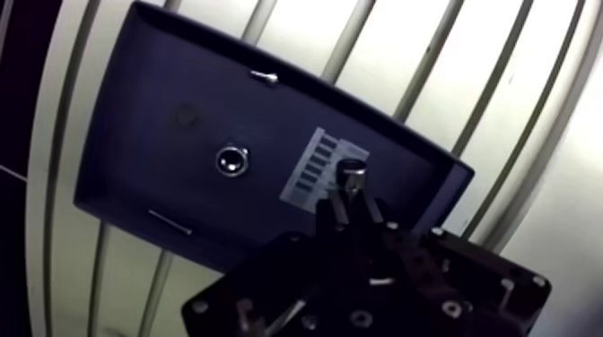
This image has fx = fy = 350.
The camera is separated from the point at (x=280, y=197) by two hundred ten millimetres.
As far as I can tell, the thin pin at (x=170, y=221) is two hundred ten millimetres from the camera.
As far as I can tell, the dark tray at (x=152, y=116) is one hundred eighty-eight millimetres from the camera.
The estimated depth of the point at (x=485, y=133) from the camera is two hundred six millimetres.
The distance from the camera to the white striped label at (x=310, y=166) is two hundred three millimetres.
The small screw at (x=263, y=77) sits one hundred eighty millimetres from the camera.
Along the camera's viewing axis, the point at (x=257, y=20) is one hundred eighty millimetres out.
